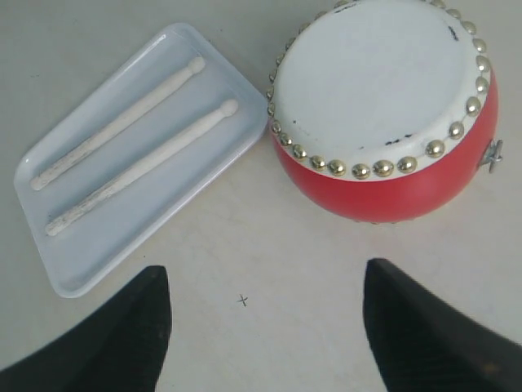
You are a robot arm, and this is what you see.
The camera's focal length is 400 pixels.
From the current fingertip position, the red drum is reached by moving 2.5 inches to the right, 1.3 inches up and 4.2 inches forward.
